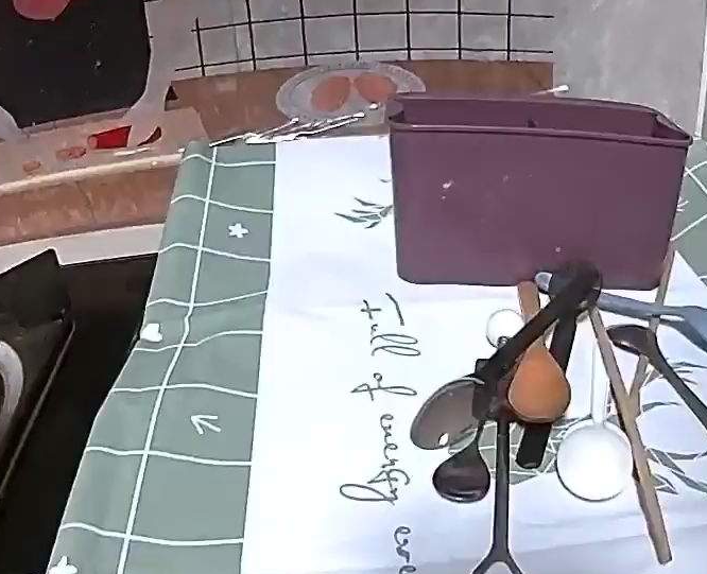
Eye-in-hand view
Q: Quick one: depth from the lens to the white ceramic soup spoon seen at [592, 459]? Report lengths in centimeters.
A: Somewhere near 26.6cm.
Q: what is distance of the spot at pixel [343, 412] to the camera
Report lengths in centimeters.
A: Maybe 31.4cm.
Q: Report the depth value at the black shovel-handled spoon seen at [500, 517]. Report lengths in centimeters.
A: Its depth is about 25.0cm.
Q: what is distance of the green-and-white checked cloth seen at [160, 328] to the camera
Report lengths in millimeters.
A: 384mm, roughly.
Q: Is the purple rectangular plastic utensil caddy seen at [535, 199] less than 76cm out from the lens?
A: Yes.
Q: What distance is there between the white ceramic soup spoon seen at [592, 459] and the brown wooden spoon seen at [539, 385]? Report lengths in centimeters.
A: Estimated: 4.8cm.
